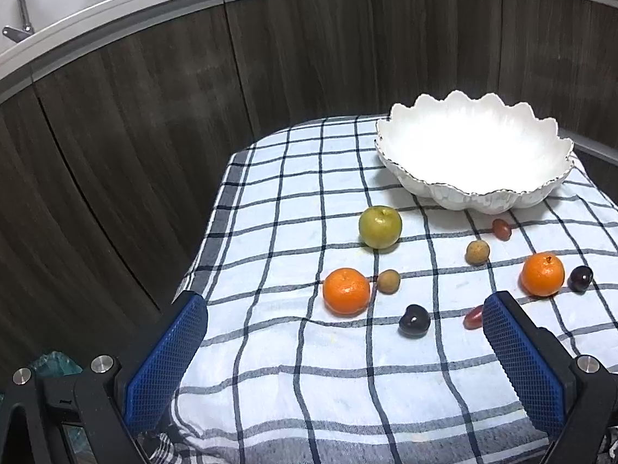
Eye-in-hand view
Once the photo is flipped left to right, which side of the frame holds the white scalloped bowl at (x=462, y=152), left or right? left
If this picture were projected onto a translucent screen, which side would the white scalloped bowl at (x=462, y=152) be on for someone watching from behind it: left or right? left
